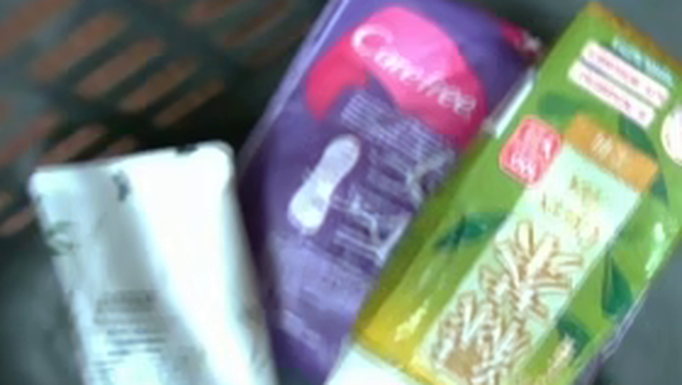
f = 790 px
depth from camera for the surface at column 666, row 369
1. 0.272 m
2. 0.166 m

1

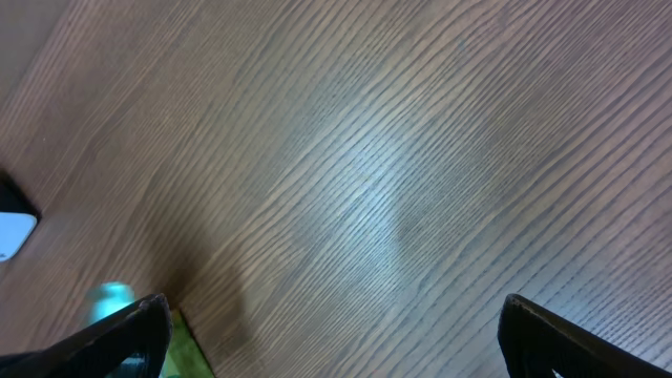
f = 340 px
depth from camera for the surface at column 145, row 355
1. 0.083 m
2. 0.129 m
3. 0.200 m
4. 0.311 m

1

